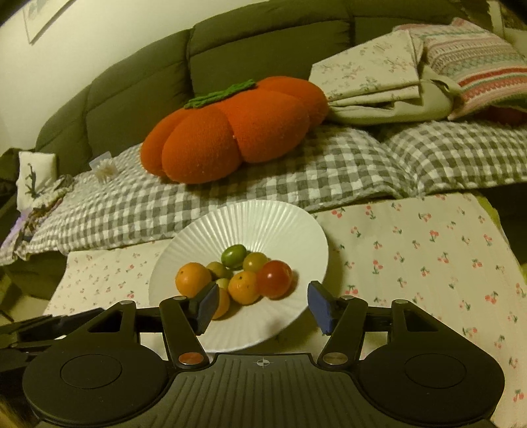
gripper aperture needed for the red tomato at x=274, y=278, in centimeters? about 3.5 cm
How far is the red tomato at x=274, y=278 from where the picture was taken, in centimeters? about 22.1 cm
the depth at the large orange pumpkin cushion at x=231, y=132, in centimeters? about 32.0 cm
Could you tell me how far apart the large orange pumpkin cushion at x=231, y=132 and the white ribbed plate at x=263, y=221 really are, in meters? about 0.132 m
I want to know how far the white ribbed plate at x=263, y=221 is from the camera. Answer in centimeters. about 31.5 cm
